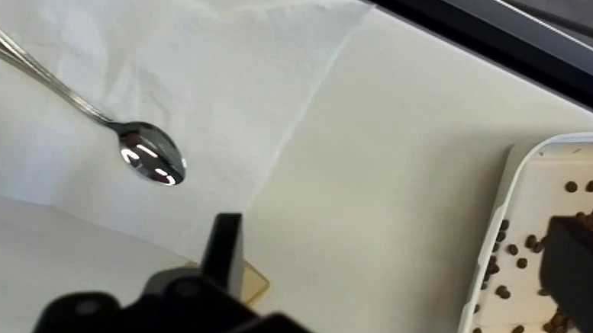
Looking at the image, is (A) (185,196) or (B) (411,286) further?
(B) (411,286)

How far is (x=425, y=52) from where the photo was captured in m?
0.40

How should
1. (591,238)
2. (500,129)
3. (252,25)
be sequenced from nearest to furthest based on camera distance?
(591,238)
(252,25)
(500,129)

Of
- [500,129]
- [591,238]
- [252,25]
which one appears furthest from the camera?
[500,129]

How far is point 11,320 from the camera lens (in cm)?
45.0

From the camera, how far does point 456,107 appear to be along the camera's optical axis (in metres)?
0.42

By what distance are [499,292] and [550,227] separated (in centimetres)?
36.9

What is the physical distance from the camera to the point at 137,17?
368mm

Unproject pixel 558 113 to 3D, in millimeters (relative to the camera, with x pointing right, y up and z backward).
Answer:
(201, 40, -436)

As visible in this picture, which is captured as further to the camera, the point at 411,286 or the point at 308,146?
the point at 411,286

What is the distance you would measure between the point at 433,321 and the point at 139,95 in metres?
0.32

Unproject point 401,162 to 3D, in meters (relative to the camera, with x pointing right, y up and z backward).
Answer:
(0.081, 0.003, -0.435)

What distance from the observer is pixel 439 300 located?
495mm

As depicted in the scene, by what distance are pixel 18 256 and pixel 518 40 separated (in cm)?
42.1

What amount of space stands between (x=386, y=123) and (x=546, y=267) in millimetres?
267

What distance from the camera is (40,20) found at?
360mm

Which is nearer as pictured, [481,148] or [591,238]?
[591,238]

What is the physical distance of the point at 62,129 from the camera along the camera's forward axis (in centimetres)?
38.9

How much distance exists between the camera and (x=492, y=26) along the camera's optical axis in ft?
1.42

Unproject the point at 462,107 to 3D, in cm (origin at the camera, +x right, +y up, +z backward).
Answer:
(12.4, 4.4, -42.3)

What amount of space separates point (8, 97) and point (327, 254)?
0.26 metres

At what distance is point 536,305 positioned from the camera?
0.51 metres

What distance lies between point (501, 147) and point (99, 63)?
30.5cm
